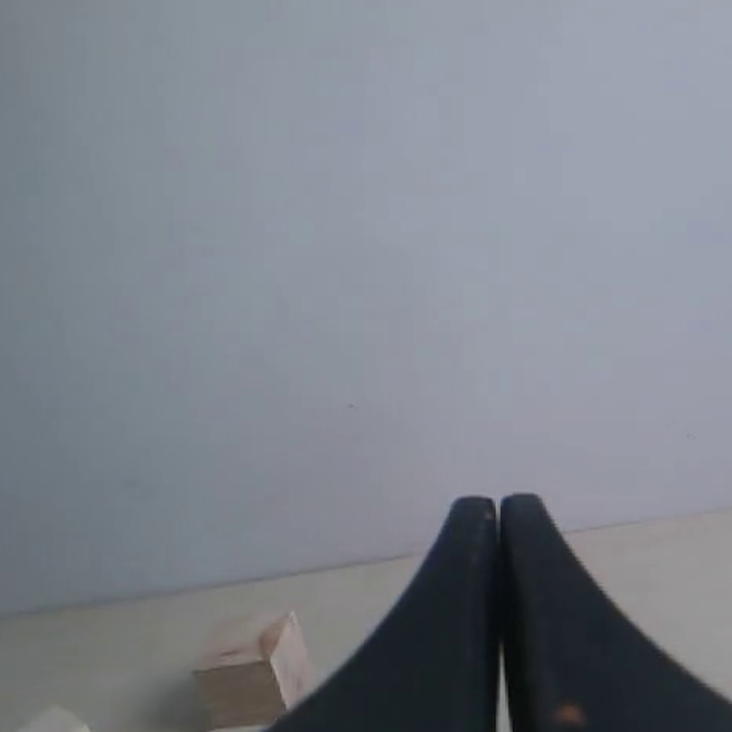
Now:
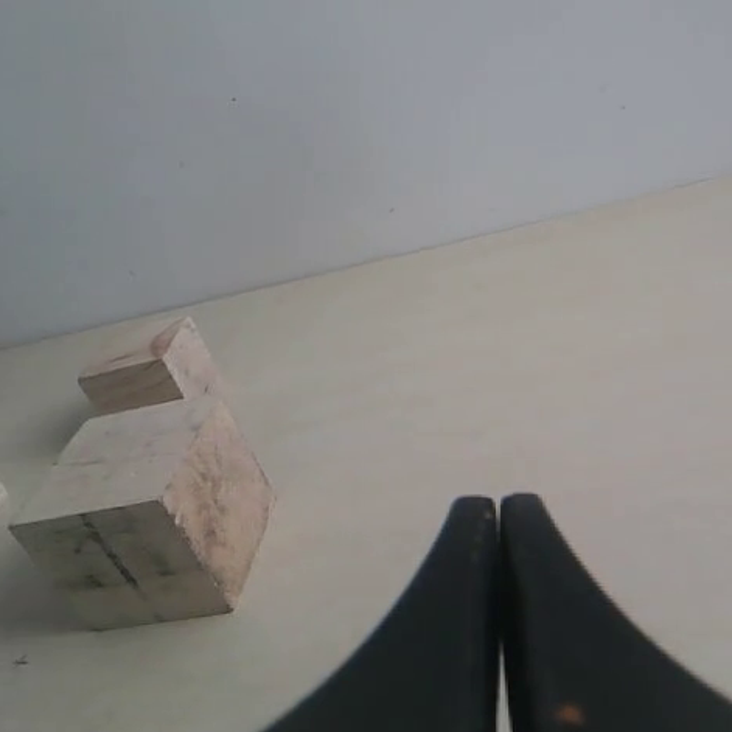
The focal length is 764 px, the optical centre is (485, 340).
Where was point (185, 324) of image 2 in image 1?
[289, 619]
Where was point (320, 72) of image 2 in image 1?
[429, 392]
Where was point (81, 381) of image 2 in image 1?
[195, 673]
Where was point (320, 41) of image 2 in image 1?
[432, 369]
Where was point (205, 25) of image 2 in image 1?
[340, 353]
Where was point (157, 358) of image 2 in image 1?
[264, 659]
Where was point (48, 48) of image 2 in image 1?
[210, 364]
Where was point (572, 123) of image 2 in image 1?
[643, 443]
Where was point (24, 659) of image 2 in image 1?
out of view
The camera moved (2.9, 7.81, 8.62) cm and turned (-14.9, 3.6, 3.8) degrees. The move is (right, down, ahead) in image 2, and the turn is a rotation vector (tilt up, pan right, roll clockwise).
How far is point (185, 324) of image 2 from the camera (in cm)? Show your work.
In image 1: (289, 619)
Lens distortion: small
Corrected for the turn = (289, 619) rotated by (14.9, -3.6, -3.8) degrees = (262, 425)
Disparity in y = 425 - 324 = 101 px
Pixels from centre = 425 - 340 = 85 px
Depth = (focal length × move down - pixels from centre × move ahead) / disparity = (764 × 7.81 - 85 × 8.62) / 101 = (5966.84 - 732.7) / 101 = 5234.14 / 101 = 51.8 cm
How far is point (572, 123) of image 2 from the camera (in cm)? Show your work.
In image 1: (643, 443)
Lens distortion: small
Corrected for the turn = (643, 443) rotated by (14.9, -3.6, -3.8) degrees = (593, 234)
Disparity in y = 234 - 123 = 111 px
Pixels from centre = 234 - 340 = -106 px
Depth = (focal length × move down - pixels from centre × move ahead) / disparity = (764 × 7.81 - (-106) × 8.62) / 111 = (5966.84 - (-913.72)) / 111 = 6880.56 / 111 = 62.0 cm
